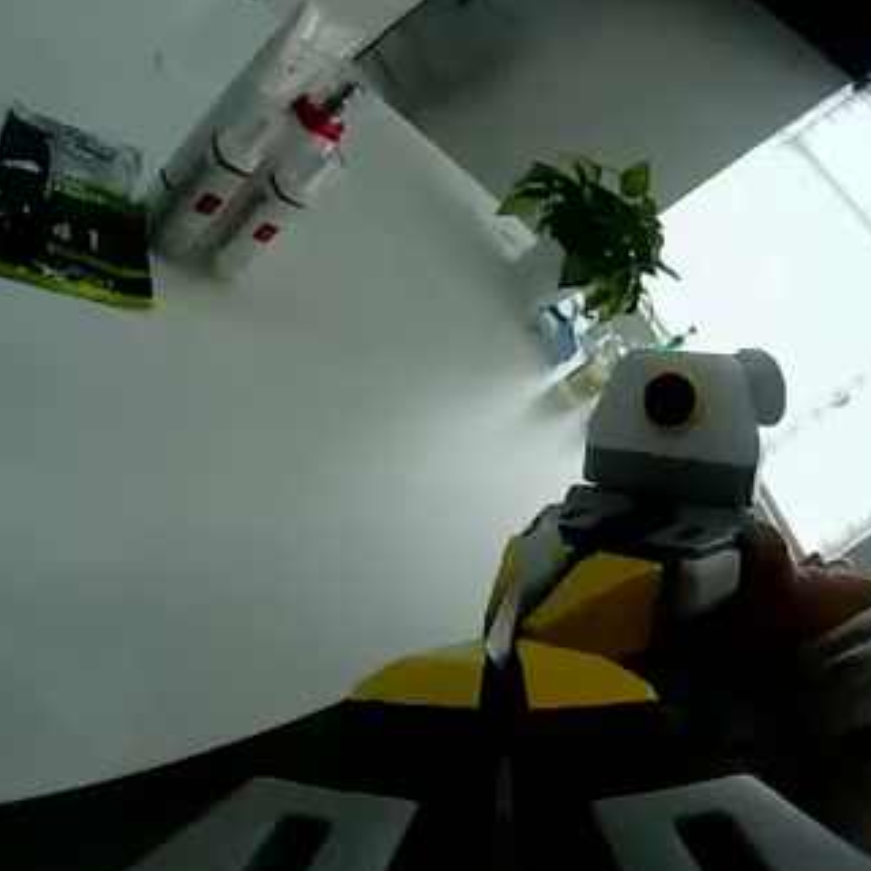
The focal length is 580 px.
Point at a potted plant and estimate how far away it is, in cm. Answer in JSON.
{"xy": [592, 227], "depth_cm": 112.7}
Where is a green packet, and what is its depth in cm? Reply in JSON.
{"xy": [63, 210], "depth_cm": 25.8}
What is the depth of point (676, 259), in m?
2.536
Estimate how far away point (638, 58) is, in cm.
265.0
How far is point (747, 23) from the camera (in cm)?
243.6
